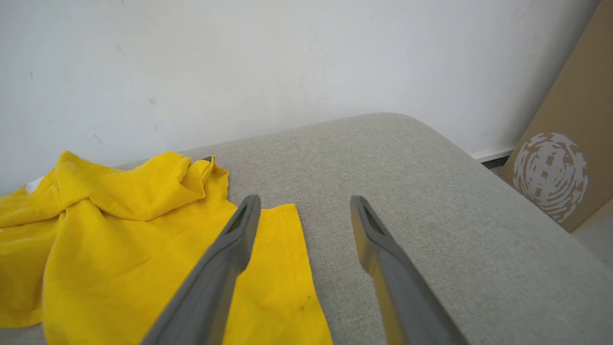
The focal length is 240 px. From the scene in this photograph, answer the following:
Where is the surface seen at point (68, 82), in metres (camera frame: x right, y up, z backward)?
(-0.361, 0.137, -0.347)

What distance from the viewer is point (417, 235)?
19.9cm

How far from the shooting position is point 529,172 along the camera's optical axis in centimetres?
59.5

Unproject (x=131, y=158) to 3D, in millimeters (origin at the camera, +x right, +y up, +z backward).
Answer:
(-334, 24, -453)

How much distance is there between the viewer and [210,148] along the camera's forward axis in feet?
1.15

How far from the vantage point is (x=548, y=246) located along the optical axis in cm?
18.5

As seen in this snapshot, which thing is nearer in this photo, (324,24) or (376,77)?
(324,24)

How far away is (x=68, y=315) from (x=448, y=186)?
322 millimetres

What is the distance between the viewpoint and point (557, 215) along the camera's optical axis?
1.769ft

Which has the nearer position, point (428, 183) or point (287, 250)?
point (287, 250)

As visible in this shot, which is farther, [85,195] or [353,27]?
[353,27]

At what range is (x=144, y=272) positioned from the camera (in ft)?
0.60

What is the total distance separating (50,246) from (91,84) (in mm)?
276

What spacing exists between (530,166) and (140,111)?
0.89 m

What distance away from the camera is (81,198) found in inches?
8.81

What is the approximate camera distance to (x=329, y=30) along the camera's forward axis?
15.09 inches

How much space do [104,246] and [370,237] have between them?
0.739 ft

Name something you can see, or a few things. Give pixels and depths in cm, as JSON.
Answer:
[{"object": "brown cardboard box", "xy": [565, 143], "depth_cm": 49.2}]
